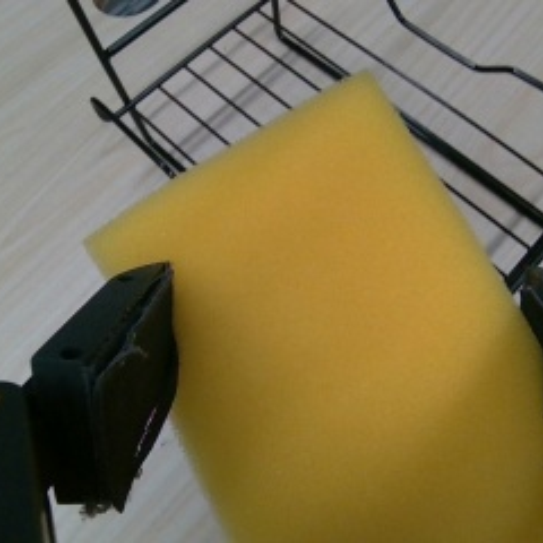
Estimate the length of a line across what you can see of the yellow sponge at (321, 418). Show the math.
Actual size: about 6.8 cm
Edges: (206, 492), (511, 300)
Size in pixels = sqrt((511 - 206)^2 + (492 - 300)^2) = 360 px
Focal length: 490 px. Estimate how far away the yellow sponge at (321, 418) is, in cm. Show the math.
Distance = focal length * actual size / size in pixels = 490 * 6.8 / 360 = 9.3 cm
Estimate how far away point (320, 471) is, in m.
0.088
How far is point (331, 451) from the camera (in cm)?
8.8
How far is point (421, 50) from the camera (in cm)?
29.2
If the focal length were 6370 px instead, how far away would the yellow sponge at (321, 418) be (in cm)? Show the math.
Distance = focal length * actual size / size in pixels = 6370 * 6.8 / 360 = 120.3 cm
